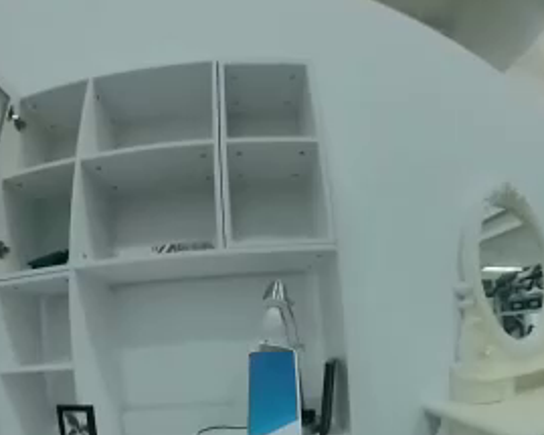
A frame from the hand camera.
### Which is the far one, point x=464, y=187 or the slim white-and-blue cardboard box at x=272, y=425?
Point x=464, y=187

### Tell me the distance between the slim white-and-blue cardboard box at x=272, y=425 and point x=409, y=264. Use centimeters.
107.1 centimeters

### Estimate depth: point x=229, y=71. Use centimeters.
102.0 centimeters

